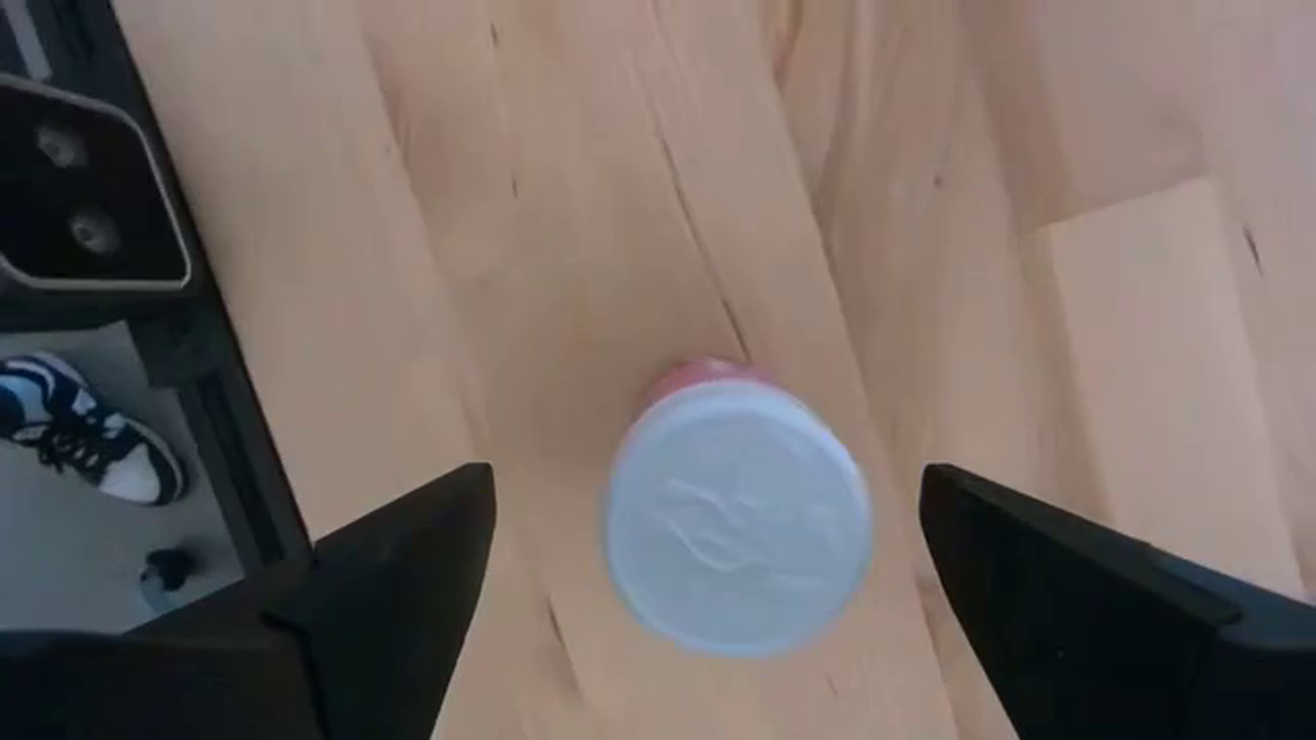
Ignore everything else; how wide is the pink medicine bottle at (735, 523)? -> 3.8 centimetres
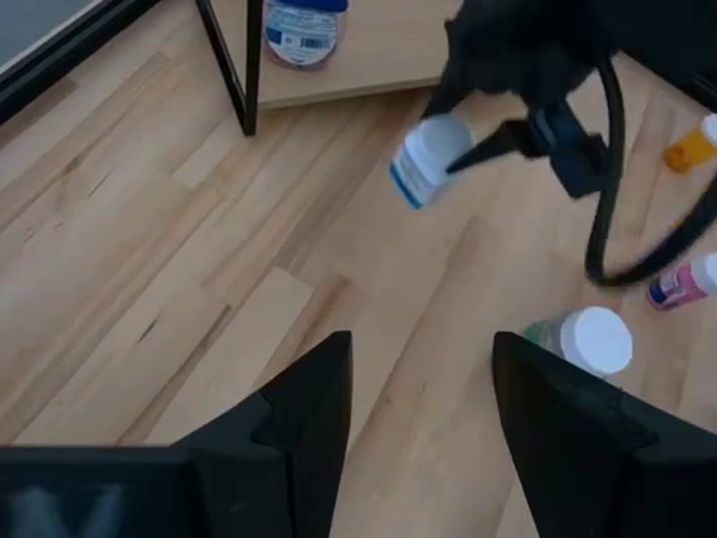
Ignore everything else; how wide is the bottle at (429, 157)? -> 4.4 centimetres
